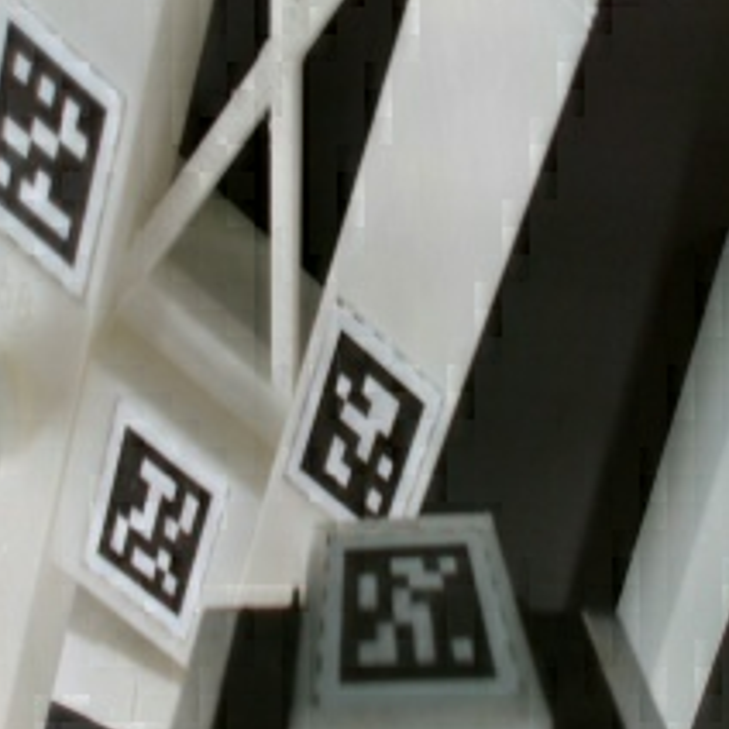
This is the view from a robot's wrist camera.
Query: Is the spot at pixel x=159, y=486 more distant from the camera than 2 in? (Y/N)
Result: Y
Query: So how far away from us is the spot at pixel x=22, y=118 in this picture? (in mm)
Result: Roughly 105 mm from the viewpoint.
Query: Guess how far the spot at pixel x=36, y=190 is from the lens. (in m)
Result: Looks like 0.108 m.
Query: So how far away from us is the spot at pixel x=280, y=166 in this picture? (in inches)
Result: 4.5 in or so.
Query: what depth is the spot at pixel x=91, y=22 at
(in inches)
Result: It's about 4.0 in away.
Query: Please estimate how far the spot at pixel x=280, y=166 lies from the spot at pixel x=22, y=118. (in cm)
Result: Around 4.9 cm.
